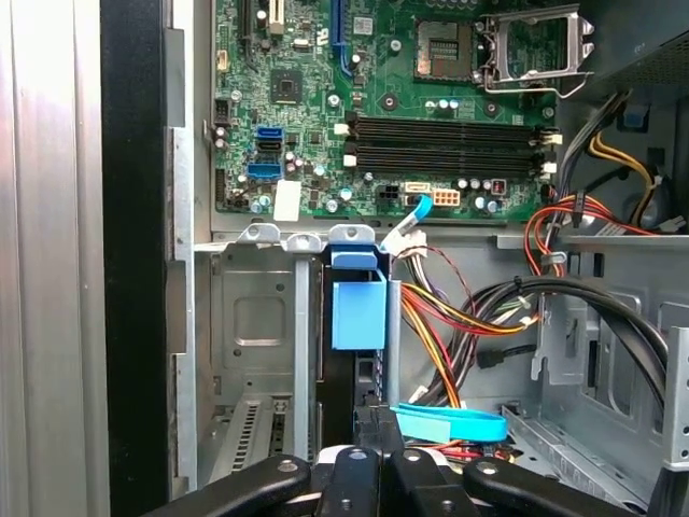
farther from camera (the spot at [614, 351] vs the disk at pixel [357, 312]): spot at [614, 351]
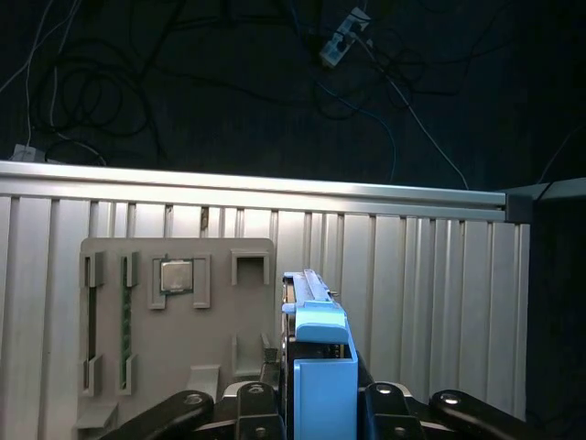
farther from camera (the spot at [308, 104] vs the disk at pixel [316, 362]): spot at [308, 104]
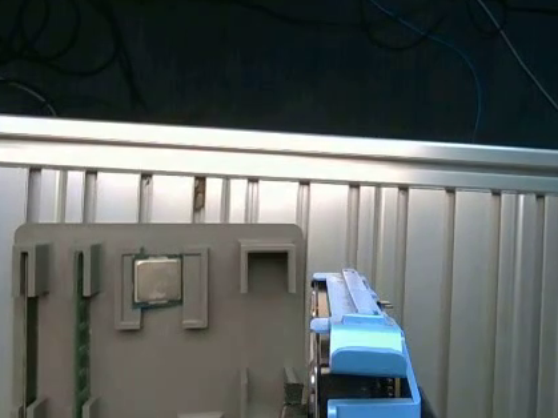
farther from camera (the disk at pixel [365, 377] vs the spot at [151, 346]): spot at [151, 346]
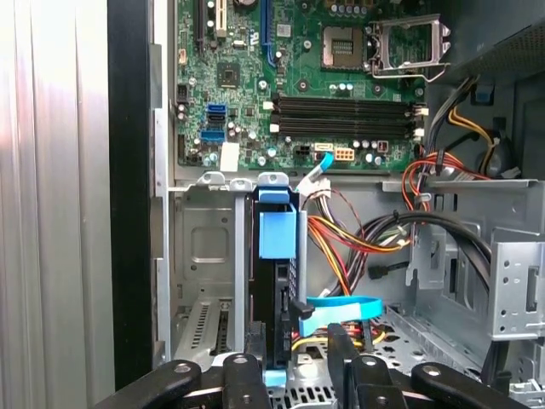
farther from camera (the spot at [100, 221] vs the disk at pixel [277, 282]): spot at [100, 221]
